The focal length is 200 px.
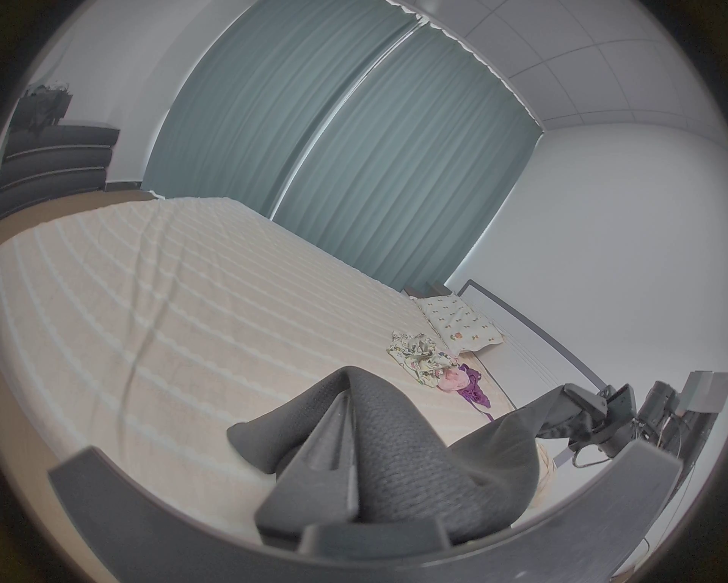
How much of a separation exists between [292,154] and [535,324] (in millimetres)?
2151

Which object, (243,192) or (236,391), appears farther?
(243,192)

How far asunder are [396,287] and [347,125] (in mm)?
1550

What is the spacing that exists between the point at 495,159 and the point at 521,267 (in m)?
1.159

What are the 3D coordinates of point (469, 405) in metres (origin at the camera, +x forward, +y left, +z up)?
(0.681, -0.439, -0.468)

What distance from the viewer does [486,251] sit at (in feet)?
5.444

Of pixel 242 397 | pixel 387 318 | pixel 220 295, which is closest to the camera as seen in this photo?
pixel 242 397

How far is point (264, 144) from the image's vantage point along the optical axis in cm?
129.1

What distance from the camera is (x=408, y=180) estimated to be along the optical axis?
1554 mm

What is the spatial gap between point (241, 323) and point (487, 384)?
1.238 m

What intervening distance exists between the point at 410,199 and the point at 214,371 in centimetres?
178.9

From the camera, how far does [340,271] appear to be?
121.2cm

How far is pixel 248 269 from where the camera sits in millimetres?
607

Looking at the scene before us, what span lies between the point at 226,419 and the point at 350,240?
5.385 ft

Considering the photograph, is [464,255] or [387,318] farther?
[464,255]

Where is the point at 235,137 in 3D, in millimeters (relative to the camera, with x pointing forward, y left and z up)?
(1219, 1088, 1310)

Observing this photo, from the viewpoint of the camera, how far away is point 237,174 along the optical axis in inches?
53.53

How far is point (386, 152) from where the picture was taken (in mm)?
1439

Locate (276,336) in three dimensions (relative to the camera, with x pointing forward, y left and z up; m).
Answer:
(0.449, 0.209, -0.108)

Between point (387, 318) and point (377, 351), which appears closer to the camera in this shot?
point (377, 351)

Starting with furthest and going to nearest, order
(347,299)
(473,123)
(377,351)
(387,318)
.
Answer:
(473,123)
(387,318)
(347,299)
(377,351)

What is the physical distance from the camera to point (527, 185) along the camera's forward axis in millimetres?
1435

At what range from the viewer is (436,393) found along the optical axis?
62.8cm
